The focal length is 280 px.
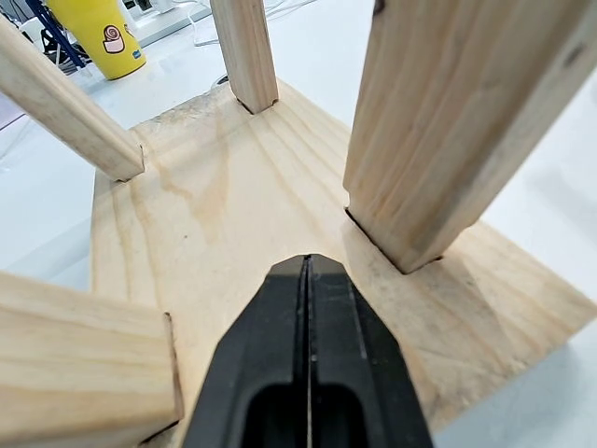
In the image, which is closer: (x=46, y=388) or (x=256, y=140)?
(x=46, y=388)

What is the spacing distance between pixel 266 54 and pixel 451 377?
0.201 m

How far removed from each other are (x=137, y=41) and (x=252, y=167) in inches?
19.09

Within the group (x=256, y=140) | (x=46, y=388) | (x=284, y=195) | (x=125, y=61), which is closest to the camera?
(x=46, y=388)

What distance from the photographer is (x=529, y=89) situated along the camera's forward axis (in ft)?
0.183

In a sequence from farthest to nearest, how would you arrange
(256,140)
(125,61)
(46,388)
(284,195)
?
1. (125,61)
2. (256,140)
3. (284,195)
4. (46,388)

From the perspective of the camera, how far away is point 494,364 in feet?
0.256

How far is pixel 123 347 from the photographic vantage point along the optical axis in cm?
8.7

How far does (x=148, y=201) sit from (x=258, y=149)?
0.225 ft

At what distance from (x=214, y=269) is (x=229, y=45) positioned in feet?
0.494

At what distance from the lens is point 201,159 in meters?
0.171

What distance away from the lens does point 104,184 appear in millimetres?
192

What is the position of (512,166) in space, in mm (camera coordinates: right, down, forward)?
(53, -20, 72)

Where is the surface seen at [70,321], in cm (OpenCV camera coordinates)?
(-6.6, 2.2, 8.0)

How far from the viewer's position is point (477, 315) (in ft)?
0.268

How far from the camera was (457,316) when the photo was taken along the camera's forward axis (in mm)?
82

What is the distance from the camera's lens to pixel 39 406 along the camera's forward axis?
0.063 m

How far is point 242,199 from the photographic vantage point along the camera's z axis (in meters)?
0.140

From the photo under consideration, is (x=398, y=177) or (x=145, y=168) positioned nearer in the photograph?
(x=398, y=177)

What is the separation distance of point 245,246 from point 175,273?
1.28 inches

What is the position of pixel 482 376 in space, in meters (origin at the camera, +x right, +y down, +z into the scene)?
(0.049, 0.036, 0.077)

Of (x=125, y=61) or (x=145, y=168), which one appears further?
(x=125, y=61)

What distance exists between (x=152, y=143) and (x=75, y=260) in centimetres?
9.2
